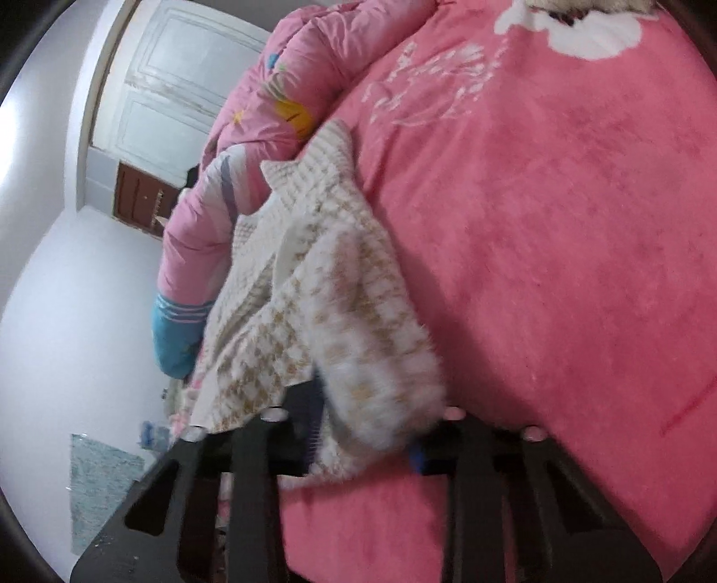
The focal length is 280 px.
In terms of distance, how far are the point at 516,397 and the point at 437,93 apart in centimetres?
22.8

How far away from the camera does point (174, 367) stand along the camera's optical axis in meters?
0.939

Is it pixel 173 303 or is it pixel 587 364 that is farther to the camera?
pixel 173 303

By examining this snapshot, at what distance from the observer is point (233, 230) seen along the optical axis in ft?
2.597

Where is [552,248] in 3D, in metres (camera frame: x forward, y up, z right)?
(0.081, 0.019, 0.067)

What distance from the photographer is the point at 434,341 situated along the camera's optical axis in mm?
114

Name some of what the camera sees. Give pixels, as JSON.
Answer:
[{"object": "sweater", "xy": [323, 278]}]

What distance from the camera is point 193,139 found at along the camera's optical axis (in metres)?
1.933

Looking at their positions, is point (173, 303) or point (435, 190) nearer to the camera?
point (435, 190)

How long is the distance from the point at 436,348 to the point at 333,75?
2.326ft

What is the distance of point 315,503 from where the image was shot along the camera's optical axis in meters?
0.126

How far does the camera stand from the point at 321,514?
119 mm

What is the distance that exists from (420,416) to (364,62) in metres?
0.721

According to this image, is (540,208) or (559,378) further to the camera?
(540,208)

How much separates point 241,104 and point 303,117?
0.281 meters

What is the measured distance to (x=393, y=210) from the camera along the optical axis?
0.567ft

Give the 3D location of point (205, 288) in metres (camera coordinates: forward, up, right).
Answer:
(0.816, 0.042, -0.525)

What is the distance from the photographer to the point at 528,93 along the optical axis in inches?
4.06
